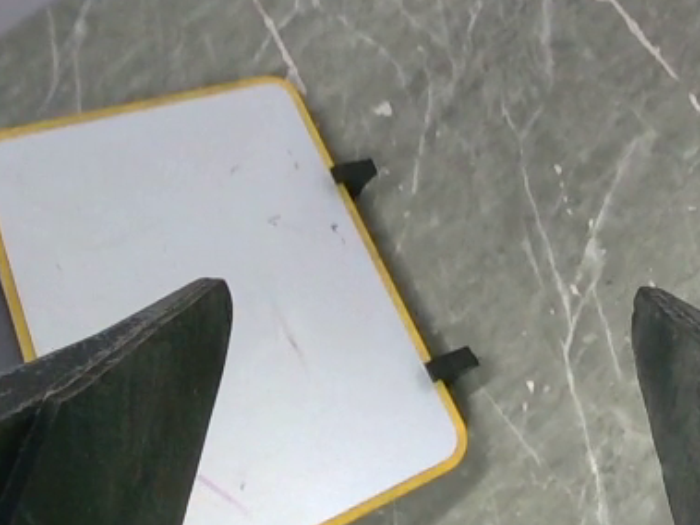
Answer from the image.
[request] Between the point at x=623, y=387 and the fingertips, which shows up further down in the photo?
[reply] The point at x=623, y=387.
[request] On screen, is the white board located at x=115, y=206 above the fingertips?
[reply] Yes.
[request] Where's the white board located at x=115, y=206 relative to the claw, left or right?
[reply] Left.
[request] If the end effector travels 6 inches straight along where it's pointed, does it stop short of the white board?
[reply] Yes.
